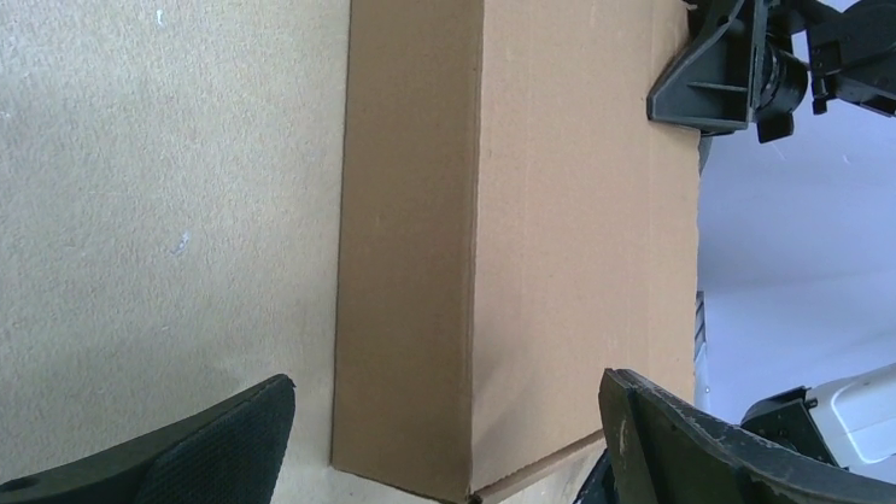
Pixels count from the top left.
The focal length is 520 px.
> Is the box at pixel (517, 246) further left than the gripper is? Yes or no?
no
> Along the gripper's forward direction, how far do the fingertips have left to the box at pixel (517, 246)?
~4.9 cm
